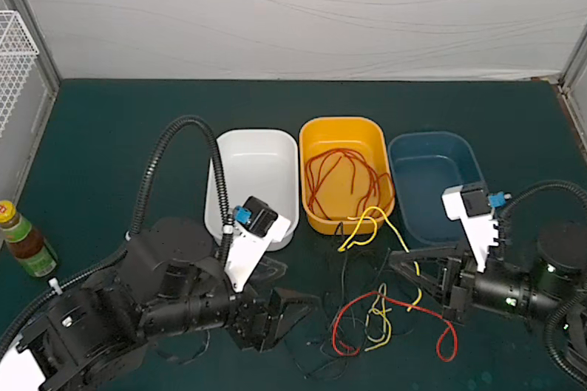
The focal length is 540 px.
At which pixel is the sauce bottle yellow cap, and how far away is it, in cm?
(24, 243), 84.0 cm
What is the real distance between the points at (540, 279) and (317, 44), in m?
0.74
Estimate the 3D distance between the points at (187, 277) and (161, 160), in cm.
11.6
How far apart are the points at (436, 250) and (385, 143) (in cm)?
42.8
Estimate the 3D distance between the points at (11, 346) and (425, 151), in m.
0.81
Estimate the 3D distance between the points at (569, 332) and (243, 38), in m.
0.83
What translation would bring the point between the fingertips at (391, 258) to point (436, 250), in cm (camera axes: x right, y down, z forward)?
4.8, -1.6, -2.6
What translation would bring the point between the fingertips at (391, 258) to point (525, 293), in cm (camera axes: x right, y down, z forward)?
12.7, 1.7, -8.5
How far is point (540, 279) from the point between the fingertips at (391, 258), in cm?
17.7
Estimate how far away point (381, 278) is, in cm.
94.1
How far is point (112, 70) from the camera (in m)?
1.24
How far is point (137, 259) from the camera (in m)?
0.47
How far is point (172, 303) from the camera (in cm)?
49.9
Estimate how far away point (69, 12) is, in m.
1.11
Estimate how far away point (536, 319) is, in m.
0.57
